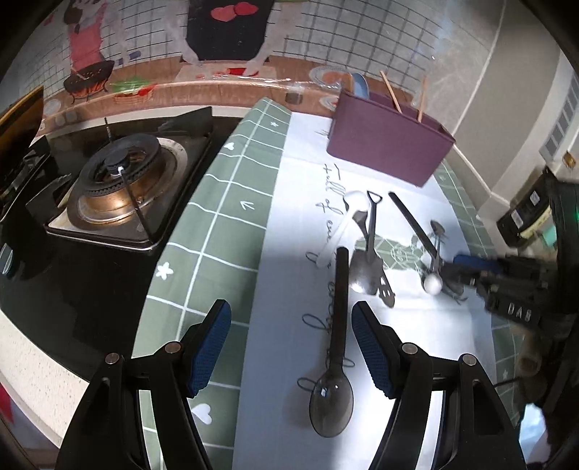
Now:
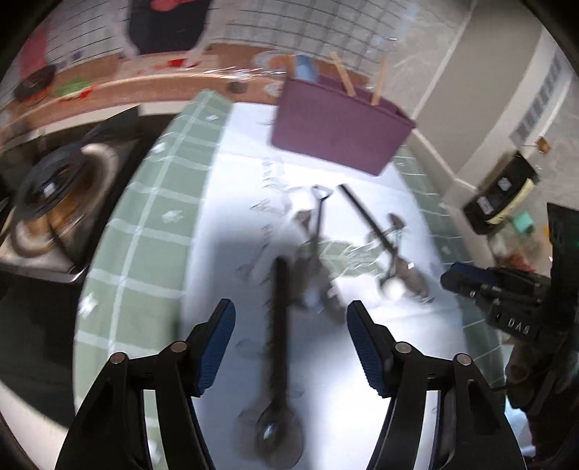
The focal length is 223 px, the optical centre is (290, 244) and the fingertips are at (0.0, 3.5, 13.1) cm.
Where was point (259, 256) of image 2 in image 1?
[323, 245]
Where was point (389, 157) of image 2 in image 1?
[432, 170]
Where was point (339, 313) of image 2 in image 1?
[388, 298]
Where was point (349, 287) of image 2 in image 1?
[396, 278]
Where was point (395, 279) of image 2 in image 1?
[435, 276]
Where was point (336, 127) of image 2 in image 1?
[386, 141]
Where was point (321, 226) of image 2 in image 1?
[375, 226]
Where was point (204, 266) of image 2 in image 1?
[275, 250]
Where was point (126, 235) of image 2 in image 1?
[203, 218]
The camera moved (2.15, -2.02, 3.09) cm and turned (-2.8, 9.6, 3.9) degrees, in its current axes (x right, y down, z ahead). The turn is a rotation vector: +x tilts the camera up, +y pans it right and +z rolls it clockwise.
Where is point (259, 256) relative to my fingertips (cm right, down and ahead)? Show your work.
Same point in image 1: (323, 245)
Lens distortion: small
With the camera's turn undone = (323, 245) rotated by (2.8, -9.6, -3.9) degrees = (285, 233)
Shift in x = 285 - 259 = 26 px
Pixels from centre = 285 - 290 = -5 px
Depth = (focal length · move right - pixels from centre · move ahead) / shift = (223 · 2.15 - (-5) · 3.09) / 26 = (479.45 - (-15.45)) / 26 = 494.9 / 26 = 19.0 cm
Right of the camera = (x - centre x) · depth / focal length = (259 - 290) · 19.0 / 223 = -2.6 cm
Down from the camera = (y - centre y) · depth / focal length = (256 - 244) · 19.0 / 223 = 1.0 cm
From the fingertips = (right, down, depth) - fingertips = (-2.6, 1.0, 19.0) - (0.0, 3.5, 13.1) = (-2.6, -2.5, 5.9) cm
Between the fingers? no
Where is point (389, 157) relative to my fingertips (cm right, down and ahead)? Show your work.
Same point in image 1: (432, 170)
Lens distortion: too large to triangulate
Depth by eye ≈ 28.7 cm
Right of the camera ≈ 14.6 cm
Down from the camera ≈ -12.8 cm
From the fingertips = (right, down, depth) - fingertips = (14.6, -12.8, 28.7) - (0.0, 3.5, 13.1) = (14.6, -16.3, 15.6) cm
Between the fingers? no
